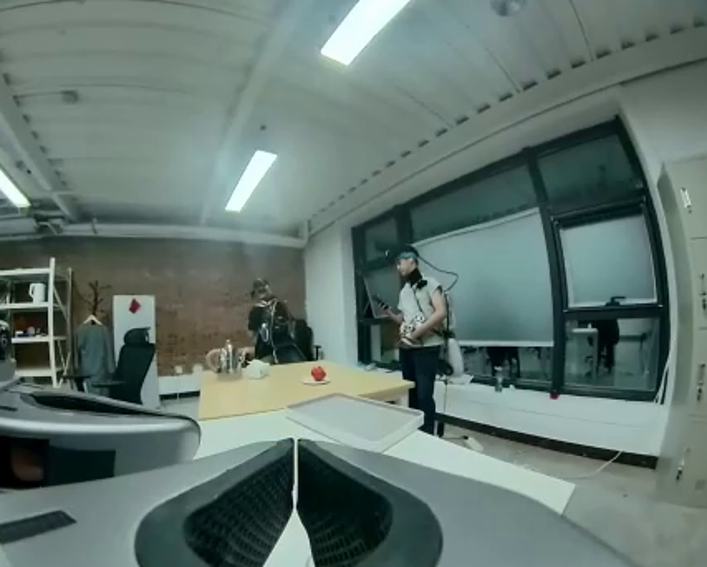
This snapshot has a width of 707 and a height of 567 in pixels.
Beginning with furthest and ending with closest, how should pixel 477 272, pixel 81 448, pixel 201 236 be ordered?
1. pixel 201 236
2. pixel 477 272
3. pixel 81 448

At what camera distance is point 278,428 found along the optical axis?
2.059 ft

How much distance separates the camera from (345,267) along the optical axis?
3797 millimetres

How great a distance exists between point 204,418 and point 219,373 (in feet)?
2.08

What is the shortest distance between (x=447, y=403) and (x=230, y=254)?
364.1 cm

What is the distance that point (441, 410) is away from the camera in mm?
2379

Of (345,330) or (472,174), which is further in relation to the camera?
(345,330)

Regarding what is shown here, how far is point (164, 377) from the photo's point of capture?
2.76m

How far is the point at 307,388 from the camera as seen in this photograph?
109.9 centimetres

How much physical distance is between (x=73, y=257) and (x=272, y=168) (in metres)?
3.06

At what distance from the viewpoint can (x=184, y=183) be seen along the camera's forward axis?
2523mm

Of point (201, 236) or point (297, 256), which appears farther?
point (297, 256)

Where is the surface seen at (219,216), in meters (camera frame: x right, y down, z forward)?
(-2.027, -1.102, 3.506)

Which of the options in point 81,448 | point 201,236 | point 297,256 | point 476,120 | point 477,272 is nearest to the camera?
point 81,448

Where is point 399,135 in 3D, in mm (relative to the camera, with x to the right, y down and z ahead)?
(501, -1477, 2417)

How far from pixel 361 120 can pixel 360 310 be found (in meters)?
2.50

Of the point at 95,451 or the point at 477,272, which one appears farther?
the point at 477,272

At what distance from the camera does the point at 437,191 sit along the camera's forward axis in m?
2.94

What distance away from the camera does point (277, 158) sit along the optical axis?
2.54 m

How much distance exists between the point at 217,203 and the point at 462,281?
3293 millimetres

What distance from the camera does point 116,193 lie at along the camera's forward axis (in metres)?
2.23

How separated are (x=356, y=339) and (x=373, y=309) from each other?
50.8 cm

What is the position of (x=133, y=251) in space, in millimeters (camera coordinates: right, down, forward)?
(-3098, -577, 2751)
